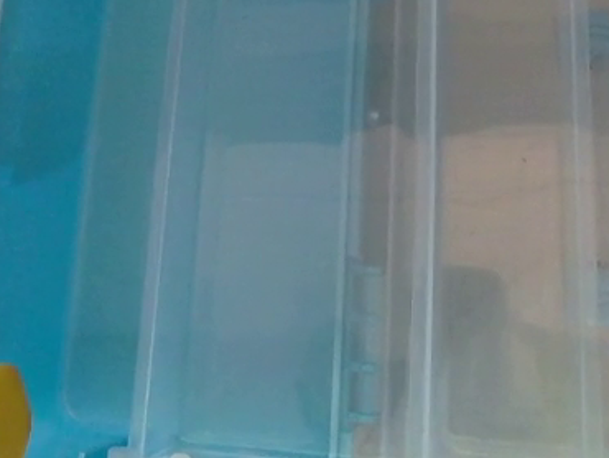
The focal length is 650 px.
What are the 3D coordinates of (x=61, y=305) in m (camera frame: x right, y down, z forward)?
(-0.111, 0.034, 0.306)

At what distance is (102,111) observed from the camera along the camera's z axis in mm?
320

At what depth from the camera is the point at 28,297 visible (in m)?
0.286

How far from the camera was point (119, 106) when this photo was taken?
1.044ft

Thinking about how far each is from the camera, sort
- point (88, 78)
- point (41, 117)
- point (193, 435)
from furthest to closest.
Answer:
1. point (88, 78)
2. point (41, 117)
3. point (193, 435)

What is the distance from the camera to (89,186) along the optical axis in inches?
12.44

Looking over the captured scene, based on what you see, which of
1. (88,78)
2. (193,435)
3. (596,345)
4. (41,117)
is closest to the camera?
(193,435)

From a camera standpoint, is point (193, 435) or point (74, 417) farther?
point (74, 417)

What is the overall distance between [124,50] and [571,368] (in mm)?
253

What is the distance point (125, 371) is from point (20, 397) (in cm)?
21.1

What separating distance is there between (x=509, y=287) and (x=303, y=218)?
0.093 meters

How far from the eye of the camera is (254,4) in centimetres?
30.9

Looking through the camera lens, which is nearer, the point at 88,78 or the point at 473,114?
the point at 473,114

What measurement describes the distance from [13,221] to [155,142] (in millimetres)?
72

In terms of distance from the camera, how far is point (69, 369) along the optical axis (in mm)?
308

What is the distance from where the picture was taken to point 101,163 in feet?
1.038

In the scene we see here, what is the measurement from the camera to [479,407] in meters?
0.268

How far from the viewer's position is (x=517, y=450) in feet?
0.863

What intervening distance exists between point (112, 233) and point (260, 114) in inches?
3.52

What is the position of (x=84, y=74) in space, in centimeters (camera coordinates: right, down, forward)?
(-10.7, -7.5, 31.5)

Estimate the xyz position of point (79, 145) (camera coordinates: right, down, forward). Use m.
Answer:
(-0.108, -0.040, 0.314)

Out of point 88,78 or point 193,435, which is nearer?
point 193,435

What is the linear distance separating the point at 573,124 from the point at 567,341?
9.1cm
